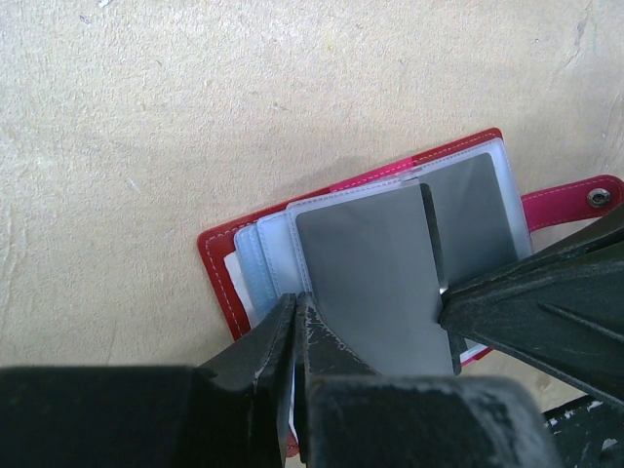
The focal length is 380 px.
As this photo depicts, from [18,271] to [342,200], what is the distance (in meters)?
0.12

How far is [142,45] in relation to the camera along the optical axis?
12.7 centimetres

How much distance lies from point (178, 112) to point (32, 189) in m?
0.05

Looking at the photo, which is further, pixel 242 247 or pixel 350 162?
pixel 350 162

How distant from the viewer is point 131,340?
0.453 ft

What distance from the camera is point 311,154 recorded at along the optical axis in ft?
0.51

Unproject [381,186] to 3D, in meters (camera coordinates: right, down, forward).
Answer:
(0.028, -0.022, 0.163)

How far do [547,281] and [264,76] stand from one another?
0.13m

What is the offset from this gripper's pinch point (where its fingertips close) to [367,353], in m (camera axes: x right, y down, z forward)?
(0.029, 0.024, 0.011)

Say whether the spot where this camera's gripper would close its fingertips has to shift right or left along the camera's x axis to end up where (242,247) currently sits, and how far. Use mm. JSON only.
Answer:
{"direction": "left", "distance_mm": 20}

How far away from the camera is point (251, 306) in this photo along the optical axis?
5.89 inches

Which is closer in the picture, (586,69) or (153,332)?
(153,332)

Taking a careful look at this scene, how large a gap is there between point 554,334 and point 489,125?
0.11 m

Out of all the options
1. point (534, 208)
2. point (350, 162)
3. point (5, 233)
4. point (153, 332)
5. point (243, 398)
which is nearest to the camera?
point (243, 398)

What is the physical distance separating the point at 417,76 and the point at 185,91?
103 millimetres

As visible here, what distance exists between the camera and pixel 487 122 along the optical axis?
0.19 meters

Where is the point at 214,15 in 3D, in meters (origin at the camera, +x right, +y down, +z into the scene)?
(-0.037, -0.080, 0.135)

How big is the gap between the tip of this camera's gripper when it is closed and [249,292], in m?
0.02

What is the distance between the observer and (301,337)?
9.7cm

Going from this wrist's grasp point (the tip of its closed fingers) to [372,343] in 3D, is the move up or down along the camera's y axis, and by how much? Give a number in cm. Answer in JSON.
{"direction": "down", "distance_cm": 2.0}

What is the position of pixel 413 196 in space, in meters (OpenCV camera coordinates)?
(0.043, -0.018, 0.167)

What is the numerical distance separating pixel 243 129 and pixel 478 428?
13.4cm

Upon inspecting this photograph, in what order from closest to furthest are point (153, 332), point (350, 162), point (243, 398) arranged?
point (243, 398), point (153, 332), point (350, 162)

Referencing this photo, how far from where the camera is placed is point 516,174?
20.6cm

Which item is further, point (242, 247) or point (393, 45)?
point (393, 45)

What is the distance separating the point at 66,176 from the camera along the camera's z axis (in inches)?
4.85

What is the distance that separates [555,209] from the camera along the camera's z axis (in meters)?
0.20
